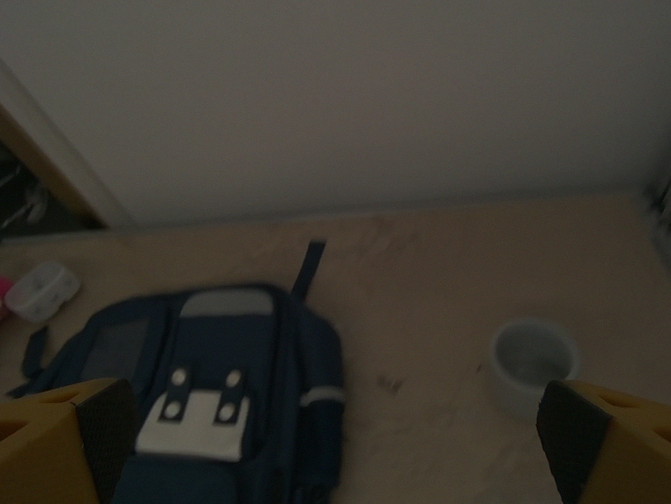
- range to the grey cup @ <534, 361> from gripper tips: 36.8 centimeters.
